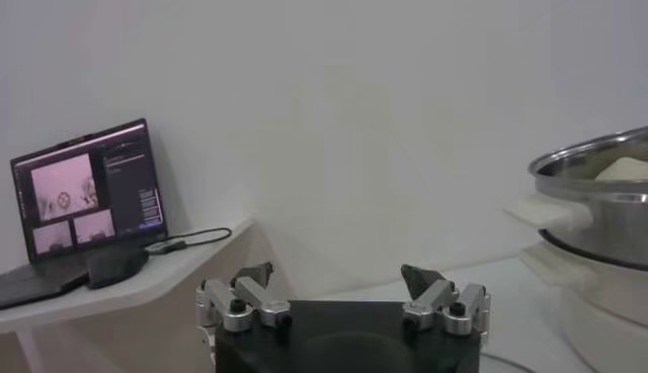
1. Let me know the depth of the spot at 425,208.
659 millimetres
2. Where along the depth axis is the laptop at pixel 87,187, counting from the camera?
727 millimetres
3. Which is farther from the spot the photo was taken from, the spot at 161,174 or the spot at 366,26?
the spot at 161,174
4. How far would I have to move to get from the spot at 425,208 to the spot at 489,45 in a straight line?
320 millimetres
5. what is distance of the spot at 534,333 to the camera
435 millimetres
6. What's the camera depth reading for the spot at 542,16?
578 millimetres
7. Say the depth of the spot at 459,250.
660 millimetres
